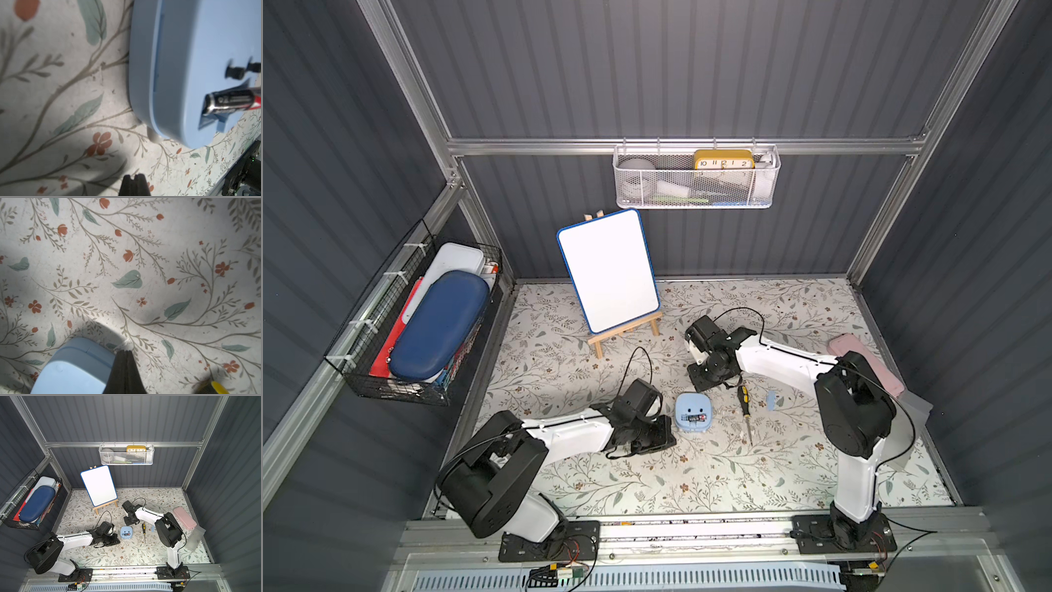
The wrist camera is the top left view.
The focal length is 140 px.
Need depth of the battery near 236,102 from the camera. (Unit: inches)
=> About 3.1 inches.
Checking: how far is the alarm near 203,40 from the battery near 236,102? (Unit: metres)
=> About 0.047 metres.
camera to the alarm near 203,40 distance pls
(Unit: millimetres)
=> About 52 millimetres.
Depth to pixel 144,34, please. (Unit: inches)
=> About 2.5 inches.
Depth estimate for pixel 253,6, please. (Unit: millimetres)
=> About 68 millimetres.
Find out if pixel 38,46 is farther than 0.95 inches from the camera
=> Yep.
